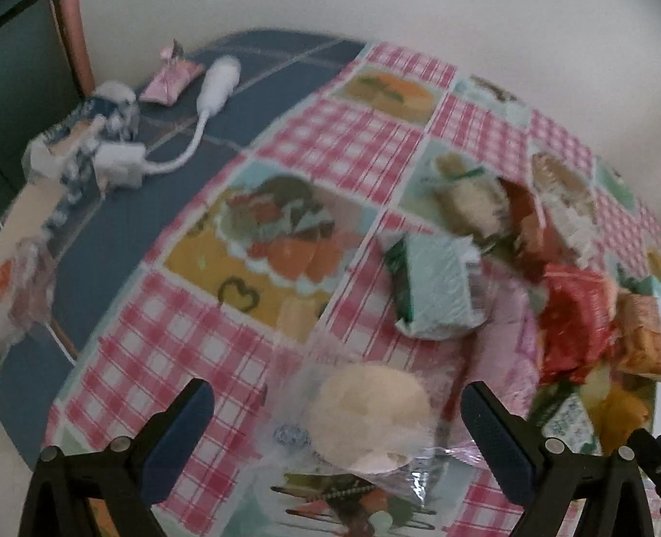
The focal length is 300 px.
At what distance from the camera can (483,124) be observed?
31.7cm

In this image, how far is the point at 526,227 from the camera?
19.3 cm

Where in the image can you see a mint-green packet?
[436, 287]

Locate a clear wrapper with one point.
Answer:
[371,419]

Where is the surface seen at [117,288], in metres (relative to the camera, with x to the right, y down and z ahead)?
(-0.148, 0.010, 0.169)

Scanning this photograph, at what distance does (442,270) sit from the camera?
16.9cm

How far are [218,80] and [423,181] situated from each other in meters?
0.244

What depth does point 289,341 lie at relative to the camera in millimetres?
167

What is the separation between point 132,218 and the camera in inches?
7.76

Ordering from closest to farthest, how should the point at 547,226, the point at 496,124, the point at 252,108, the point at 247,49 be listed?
1. the point at 547,226
2. the point at 252,108
3. the point at 496,124
4. the point at 247,49

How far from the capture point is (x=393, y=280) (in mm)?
193

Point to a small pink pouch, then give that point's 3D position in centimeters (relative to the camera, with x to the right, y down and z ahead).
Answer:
[170, 79], at (-19.1, -23.2, 26.7)

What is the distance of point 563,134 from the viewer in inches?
13.06

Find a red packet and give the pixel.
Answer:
[576,323]

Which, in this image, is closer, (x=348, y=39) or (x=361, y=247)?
(x=361, y=247)

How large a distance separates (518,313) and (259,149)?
237mm

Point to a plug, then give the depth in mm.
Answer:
(204, 108), 253 mm

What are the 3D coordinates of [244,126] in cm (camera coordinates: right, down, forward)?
(-8.4, -14.1, 26.2)

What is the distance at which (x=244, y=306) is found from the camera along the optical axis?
17.4 centimetres

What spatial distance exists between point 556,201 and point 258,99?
362mm

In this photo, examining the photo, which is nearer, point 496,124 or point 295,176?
point 295,176

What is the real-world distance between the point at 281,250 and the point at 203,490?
157 millimetres
